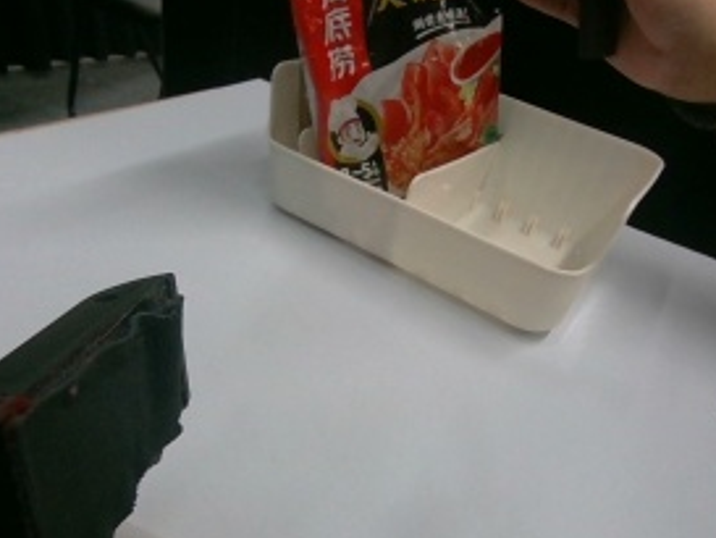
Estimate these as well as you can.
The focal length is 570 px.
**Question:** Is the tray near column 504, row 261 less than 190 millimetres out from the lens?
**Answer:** No.

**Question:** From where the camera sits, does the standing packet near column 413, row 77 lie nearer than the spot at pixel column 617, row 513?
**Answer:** No.

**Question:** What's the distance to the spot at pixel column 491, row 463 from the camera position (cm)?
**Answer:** Roughly 24.7 centimetres.

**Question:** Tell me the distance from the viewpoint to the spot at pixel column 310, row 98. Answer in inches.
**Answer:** Roughly 13.3 inches.

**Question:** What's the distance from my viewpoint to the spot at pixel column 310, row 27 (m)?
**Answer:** Roughly 0.309 metres.

